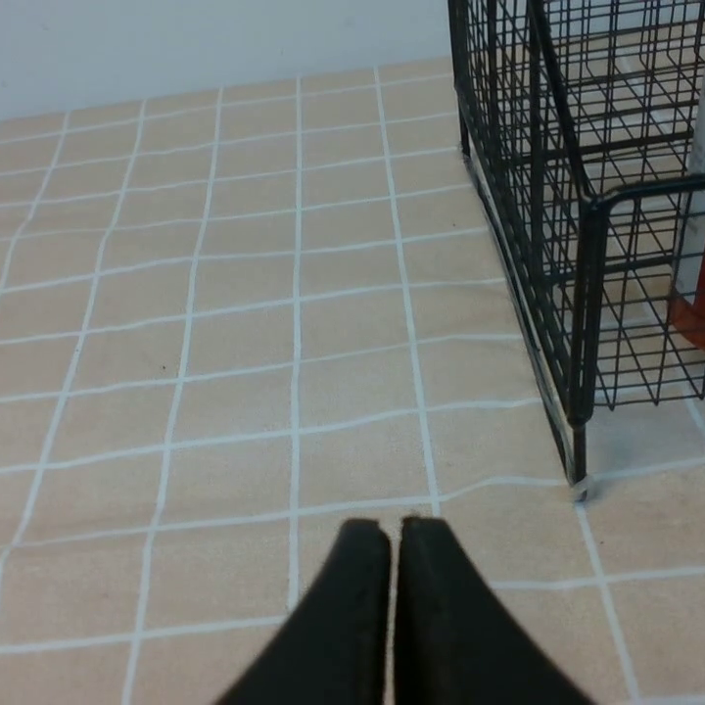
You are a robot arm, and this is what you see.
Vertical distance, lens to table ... 23.5 cm
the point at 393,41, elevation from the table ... 1.6 cm
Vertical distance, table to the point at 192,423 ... 0.0 cm
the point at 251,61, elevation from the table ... 1.6 cm
